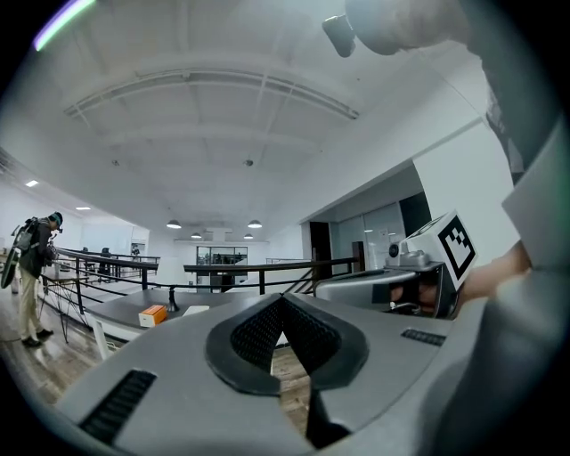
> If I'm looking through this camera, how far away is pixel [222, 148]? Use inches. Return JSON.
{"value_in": 107.4}
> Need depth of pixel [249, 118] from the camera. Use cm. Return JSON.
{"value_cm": 211.5}
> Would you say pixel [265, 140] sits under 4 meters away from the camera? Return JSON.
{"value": true}
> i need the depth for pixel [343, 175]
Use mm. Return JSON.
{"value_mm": 2283}
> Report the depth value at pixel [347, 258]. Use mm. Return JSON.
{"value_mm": 1955}
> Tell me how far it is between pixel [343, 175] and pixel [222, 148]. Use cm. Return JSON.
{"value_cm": 273.4}
